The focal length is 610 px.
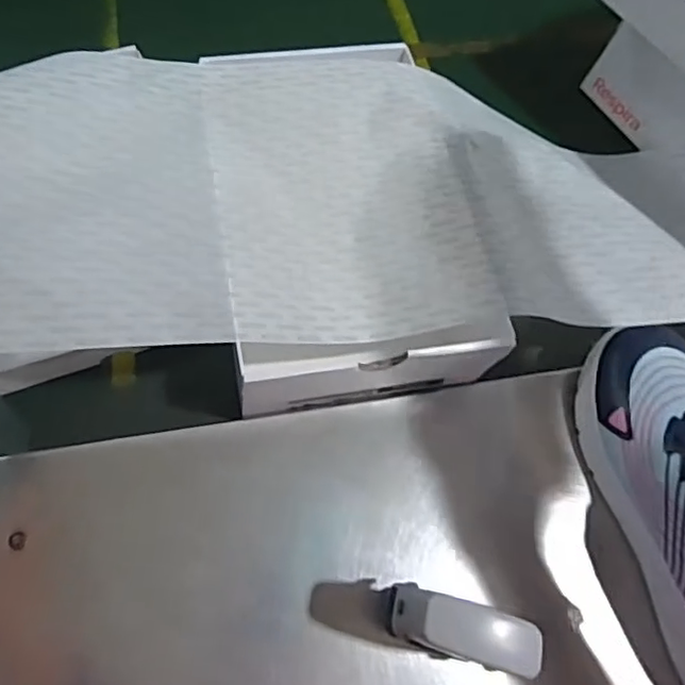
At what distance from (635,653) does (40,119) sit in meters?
0.554

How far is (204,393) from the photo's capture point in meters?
0.526

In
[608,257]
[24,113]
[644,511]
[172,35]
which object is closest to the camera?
[24,113]

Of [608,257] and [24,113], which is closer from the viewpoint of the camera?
[24,113]

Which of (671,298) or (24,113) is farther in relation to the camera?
(671,298)

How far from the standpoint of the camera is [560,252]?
510 millimetres

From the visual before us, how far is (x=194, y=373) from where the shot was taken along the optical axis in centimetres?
52.5

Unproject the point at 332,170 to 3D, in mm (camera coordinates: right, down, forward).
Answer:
(-9, -144, 498)

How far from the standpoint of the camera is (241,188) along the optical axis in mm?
468

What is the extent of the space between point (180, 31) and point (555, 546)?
0.875m

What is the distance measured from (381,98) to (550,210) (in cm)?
16.8

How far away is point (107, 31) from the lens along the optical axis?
647mm

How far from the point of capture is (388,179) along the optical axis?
0.498m

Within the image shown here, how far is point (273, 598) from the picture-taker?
45.5 cm

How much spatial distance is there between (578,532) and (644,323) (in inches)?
6.42

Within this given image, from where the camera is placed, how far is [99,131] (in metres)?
0.423

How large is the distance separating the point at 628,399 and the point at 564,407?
0.050 m

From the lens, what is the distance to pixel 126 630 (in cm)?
45.2

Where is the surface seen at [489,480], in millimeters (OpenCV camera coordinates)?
(109, 101, 509)

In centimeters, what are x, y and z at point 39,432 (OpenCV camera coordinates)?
(-25.3, 7.4, 49.9)

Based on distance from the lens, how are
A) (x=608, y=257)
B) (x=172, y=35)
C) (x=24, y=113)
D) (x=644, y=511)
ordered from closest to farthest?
(x=24, y=113) → (x=644, y=511) → (x=608, y=257) → (x=172, y=35)

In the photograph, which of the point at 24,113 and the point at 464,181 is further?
the point at 464,181

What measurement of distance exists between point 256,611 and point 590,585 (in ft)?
0.783
